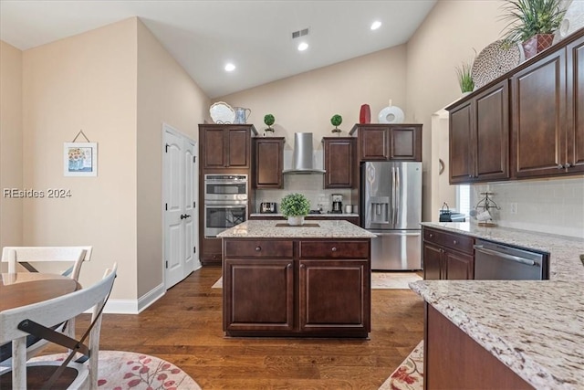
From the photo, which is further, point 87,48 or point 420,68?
point 420,68

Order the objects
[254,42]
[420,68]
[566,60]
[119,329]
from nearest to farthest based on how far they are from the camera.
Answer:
[566,60] → [119,329] → [254,42] → [420,68]

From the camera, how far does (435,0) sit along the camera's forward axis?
4262 millimetres

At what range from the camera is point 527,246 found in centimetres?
186

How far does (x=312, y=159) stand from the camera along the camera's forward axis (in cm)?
516

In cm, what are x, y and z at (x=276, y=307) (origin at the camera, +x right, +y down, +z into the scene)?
(-13, 96, 239)

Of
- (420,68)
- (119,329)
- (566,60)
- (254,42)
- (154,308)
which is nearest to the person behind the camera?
(566,60)

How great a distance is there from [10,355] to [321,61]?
547cm

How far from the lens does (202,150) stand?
4.97 meters

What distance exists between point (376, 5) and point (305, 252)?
3615mm

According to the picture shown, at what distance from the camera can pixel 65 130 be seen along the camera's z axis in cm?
300

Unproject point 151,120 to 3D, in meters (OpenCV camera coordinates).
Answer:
(-1.67, -0.89, 3.32)

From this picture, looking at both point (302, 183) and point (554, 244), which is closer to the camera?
point (554, 244)

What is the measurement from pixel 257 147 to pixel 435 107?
3.03 meters

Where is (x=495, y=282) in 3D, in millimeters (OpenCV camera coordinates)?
(713, 308, 978)

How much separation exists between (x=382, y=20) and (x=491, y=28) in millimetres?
1675

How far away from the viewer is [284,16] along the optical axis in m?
3.50

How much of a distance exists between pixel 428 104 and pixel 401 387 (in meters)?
4.22

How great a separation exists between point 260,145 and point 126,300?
3193 millimetres

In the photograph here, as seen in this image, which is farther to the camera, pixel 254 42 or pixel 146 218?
pixel 254 42

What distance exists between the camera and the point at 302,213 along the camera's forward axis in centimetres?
286

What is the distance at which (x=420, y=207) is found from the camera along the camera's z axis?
4.57 metres

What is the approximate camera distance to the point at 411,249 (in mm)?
4586
